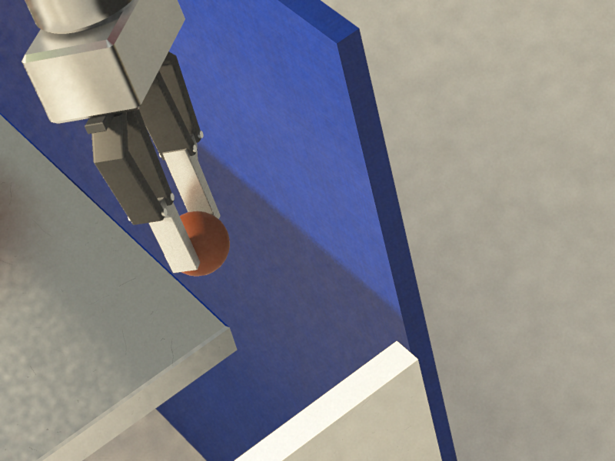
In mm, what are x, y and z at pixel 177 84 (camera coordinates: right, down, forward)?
(-78, -88, 1191)

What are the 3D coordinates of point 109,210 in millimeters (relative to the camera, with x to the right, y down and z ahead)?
(-213, -22, 2126)

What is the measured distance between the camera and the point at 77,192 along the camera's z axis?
1.565 metres

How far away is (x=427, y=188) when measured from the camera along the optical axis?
8.857ft

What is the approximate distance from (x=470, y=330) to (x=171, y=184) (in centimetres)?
75.0

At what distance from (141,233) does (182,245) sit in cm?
90.5

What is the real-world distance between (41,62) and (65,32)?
2.2 centimetres

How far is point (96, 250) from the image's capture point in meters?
1.518

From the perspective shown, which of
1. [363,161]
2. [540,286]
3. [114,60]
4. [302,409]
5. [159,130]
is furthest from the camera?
[540,286]

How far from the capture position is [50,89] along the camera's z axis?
1.099 m

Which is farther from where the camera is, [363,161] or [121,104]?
[363,161]

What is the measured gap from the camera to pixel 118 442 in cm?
250.5

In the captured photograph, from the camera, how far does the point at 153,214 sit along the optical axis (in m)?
1.142

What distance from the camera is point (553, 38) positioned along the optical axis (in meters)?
2.852

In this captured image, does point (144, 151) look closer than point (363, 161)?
Yes

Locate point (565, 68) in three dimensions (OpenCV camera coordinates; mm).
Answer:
(366, -229, 2806)

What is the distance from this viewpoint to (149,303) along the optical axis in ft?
4.825

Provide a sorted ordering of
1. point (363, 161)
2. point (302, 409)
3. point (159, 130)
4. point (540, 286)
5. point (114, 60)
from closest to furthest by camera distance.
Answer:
point (114, 60) → point (159, 130) → point (363, 161) → point (302, 409) → point (540, 286)

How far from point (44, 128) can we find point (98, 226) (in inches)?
25.24

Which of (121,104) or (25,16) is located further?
(25,16)

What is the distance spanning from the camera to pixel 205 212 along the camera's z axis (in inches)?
47.49

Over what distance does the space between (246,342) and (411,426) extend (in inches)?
30.80

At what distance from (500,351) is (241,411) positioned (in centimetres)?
45.4
